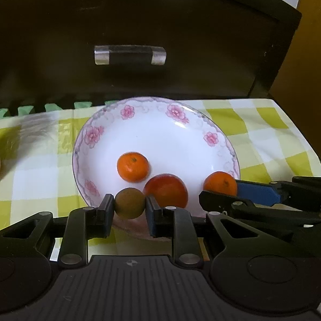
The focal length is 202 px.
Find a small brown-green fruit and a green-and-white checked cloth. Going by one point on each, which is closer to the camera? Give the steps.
Small brown-green fruit: at (129, 203), depth ≈ 14.6 cm
Green-and-white checked cloth: at (267, 138), depth ≈ 27.6 cm
Depths: 14.6 < 27.6
Answer: small brown-green fruit
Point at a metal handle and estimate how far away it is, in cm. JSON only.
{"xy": [129, 55], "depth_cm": 23.0}
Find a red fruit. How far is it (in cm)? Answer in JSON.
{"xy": [166, 190], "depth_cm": 17.1}
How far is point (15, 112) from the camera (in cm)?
28.0
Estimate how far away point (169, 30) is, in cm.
22.3
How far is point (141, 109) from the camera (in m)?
0.262
